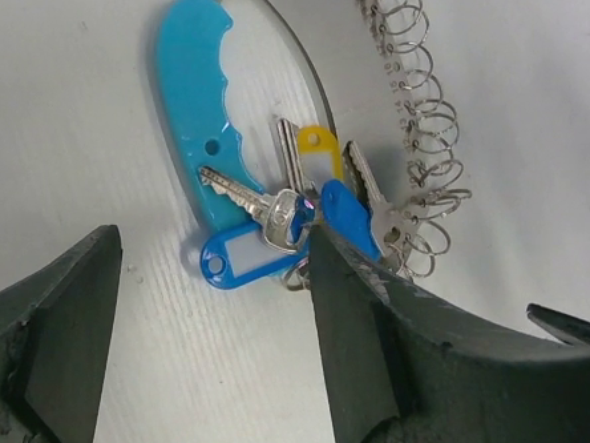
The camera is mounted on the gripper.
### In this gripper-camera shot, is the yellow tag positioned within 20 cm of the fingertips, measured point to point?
Yes

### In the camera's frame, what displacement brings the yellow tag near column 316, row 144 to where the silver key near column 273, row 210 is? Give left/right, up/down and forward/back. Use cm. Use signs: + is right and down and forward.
(-2.1, 2.8, -2.0)

